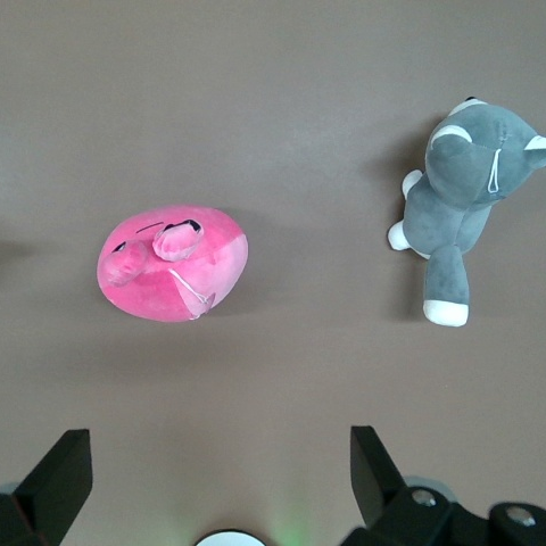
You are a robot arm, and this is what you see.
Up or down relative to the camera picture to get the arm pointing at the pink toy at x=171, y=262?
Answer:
I'd say up.
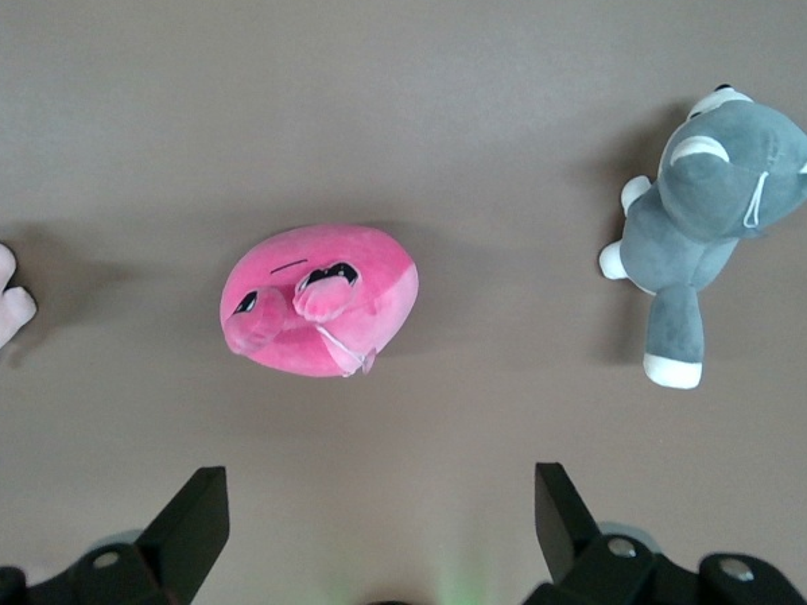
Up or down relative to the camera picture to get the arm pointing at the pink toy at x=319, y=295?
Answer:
I'd say up.
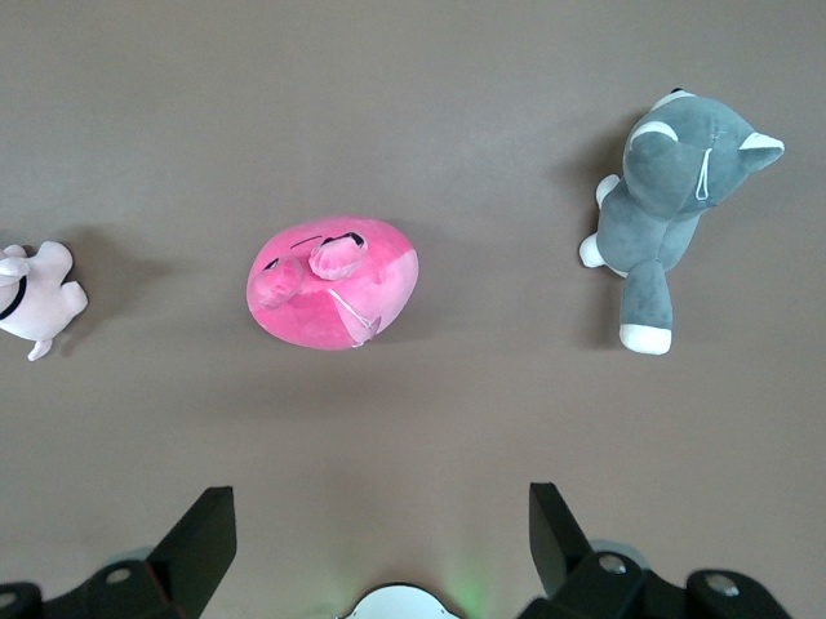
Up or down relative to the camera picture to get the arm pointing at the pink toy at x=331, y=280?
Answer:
I'd say up.
